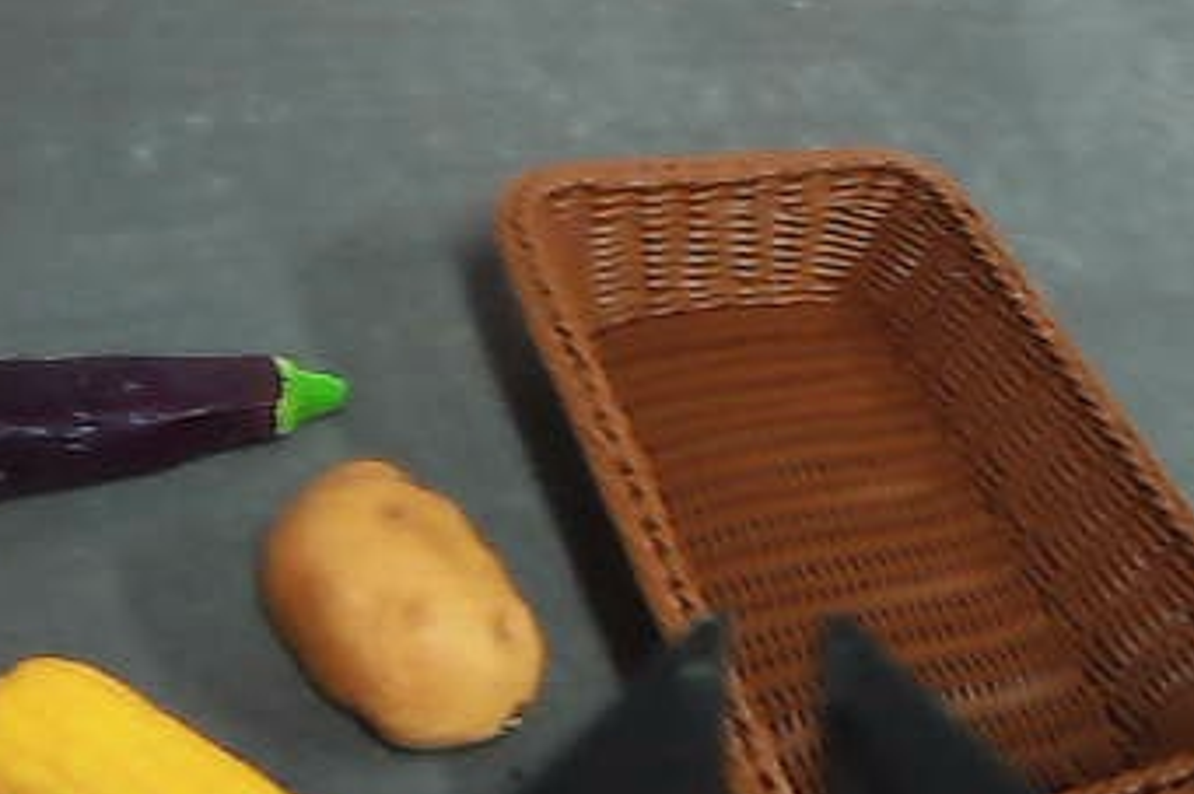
Input: Measure the straight-line distance from the potato at pixel x=390, y=599 to the basket at pixel x=835, y=414.
[A] 43.7 cm
[B] 21.8 cm
Output: B
Input: Actual length of the potato at pixel x=390, y=599, please.
[A] 9.0 cm
[B] 16.8 cm
Output: A
Input: To pick up the potato at pixel x=390, y=599, how wide is it across?
[A] 6.0 cm
[B] 13.1 cm
[C] 61.4 cm
[D] 28.3 cm
Output: A
Input: I'm trying to tell which is farther from the camera, the potato at pixel x=390, y=599 or the basket at pixel x=835, y=414.
[A] the potato
[B] the basket
Output: B
